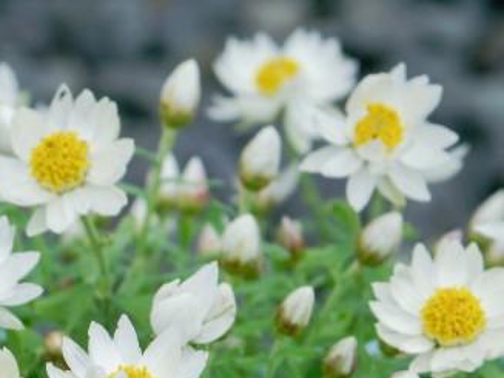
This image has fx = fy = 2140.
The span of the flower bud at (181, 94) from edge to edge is 0.7cm.
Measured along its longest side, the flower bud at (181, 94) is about 1.4cm.
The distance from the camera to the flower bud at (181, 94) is 41.2cm.
